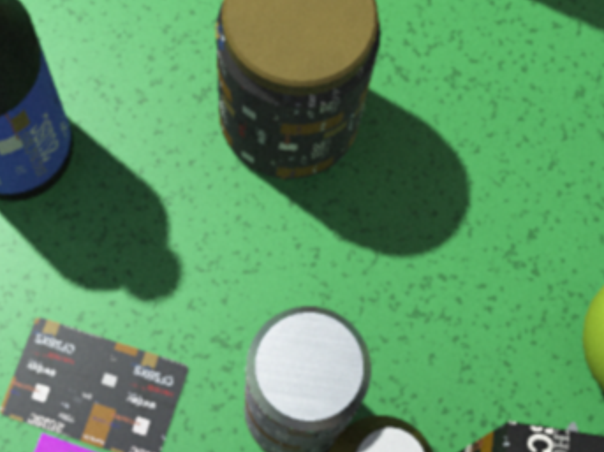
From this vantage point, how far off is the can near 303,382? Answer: 20.2 in.
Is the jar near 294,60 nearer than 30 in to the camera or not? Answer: Yes.
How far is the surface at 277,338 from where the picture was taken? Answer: 20.4 in.
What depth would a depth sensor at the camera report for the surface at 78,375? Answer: 25.3 in.
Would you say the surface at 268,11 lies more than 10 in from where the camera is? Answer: Yes.
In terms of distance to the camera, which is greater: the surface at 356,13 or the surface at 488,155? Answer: The surface at 488,155.
